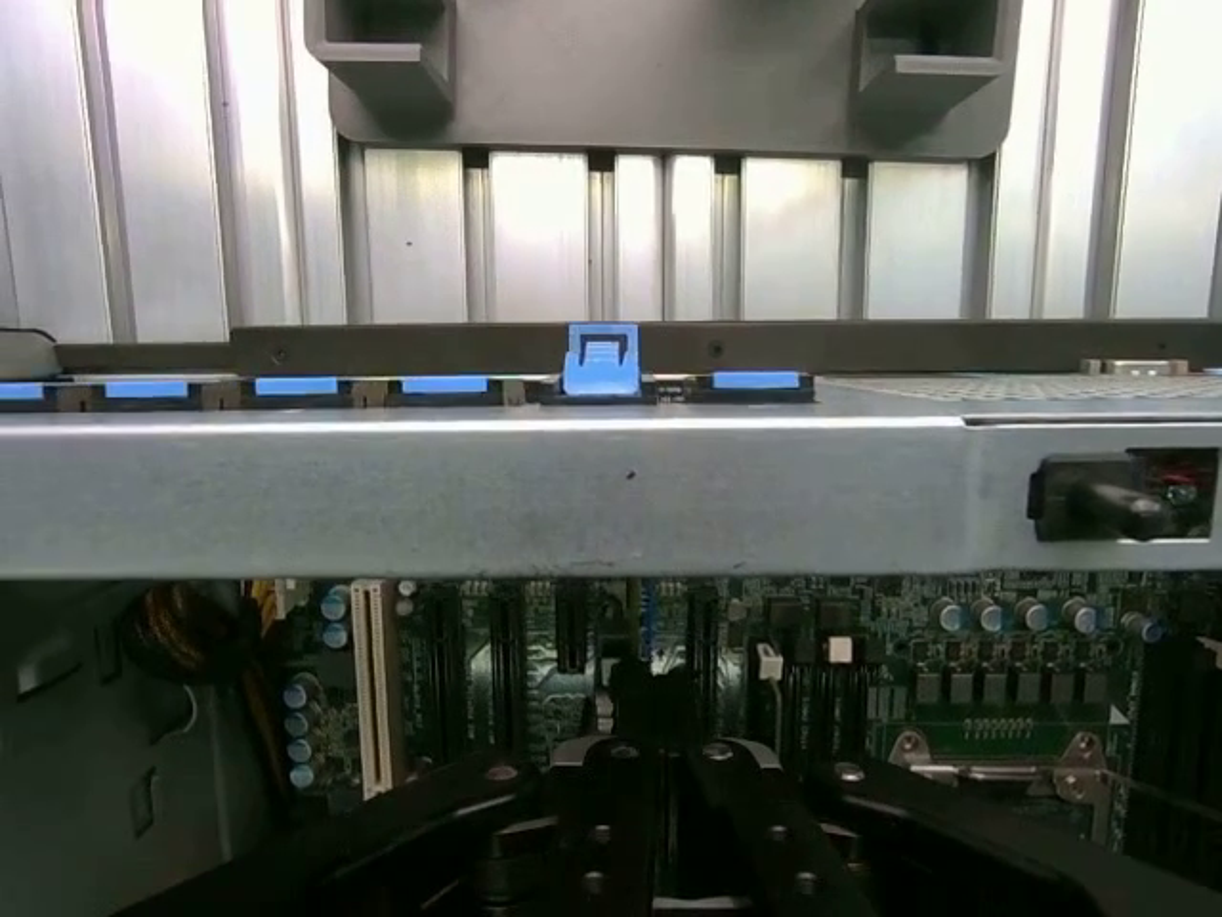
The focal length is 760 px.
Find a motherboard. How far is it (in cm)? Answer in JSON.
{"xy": [990, 682], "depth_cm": 23.1}
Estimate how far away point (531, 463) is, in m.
0.08
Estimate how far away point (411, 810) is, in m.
0.09
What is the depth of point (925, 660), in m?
0.24
